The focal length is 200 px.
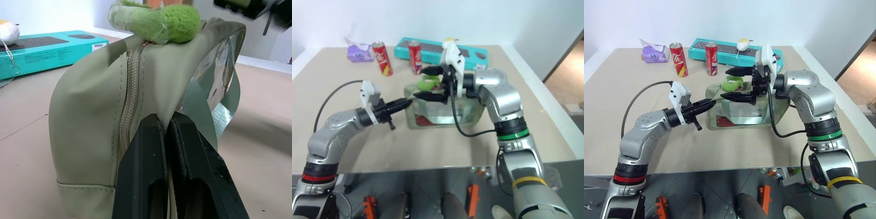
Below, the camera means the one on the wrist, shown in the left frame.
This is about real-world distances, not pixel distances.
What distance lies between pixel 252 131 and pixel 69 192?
10.78 inches

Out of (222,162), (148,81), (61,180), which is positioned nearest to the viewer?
(222,162)

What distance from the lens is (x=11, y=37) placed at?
1.297ft

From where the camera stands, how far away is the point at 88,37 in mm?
521

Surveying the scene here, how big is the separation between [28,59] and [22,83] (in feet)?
0.160

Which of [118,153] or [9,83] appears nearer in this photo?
[118,153]

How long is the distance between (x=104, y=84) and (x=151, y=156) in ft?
0.187

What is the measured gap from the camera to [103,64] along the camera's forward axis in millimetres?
115

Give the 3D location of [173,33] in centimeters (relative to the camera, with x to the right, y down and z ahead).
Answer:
(1.5, -4.2, 10.8)

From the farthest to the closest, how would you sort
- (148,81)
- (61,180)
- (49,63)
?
1. (49,63)
2. (61,180)
3. (148,81)

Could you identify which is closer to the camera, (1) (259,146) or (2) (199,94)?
(2) (199,94)

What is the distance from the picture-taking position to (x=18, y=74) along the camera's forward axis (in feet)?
1.264

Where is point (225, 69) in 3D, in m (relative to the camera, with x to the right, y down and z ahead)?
(0.073, -0.038, 0.180)

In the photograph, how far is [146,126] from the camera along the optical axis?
0.261 ft

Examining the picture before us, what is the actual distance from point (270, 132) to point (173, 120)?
27.9 centimetres

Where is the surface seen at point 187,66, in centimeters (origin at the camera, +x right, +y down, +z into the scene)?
(2.2, -2.3, 10.4)

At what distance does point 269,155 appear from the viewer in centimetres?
25.6

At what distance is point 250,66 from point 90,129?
22.57 inches

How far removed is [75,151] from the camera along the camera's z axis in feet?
0.381

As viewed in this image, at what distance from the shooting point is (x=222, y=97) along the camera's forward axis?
227 millimetres

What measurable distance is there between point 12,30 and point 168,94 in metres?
0.447

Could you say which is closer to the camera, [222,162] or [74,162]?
[222,162]

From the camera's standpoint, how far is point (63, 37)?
495mm
